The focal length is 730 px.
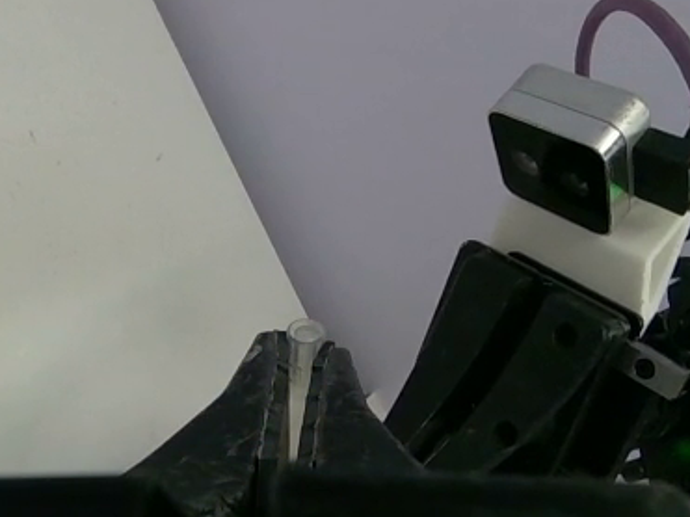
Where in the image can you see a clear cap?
(302, 337)

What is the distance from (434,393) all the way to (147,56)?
62.8 centimetres

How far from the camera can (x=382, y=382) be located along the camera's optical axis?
868 millimetres

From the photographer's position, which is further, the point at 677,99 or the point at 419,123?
the point at 419,123

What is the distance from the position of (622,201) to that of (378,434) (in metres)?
0.147

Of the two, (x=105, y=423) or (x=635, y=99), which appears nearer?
(x=635, y=99)

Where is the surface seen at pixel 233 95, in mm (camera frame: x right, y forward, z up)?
(-129, 843, 187)

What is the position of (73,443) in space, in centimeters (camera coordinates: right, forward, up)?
(-18.6, 49.4, -12.7)

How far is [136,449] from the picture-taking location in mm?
541

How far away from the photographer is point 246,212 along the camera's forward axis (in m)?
0.800

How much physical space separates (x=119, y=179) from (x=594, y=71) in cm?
45.5

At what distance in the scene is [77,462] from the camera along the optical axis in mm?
491

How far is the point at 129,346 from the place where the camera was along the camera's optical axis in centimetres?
57.5

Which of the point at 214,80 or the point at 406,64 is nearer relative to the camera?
the point at 406,64

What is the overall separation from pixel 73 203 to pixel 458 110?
39.6cm

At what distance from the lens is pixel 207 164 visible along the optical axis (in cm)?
77.1

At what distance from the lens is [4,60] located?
577mm

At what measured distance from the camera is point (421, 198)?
31.44 inches
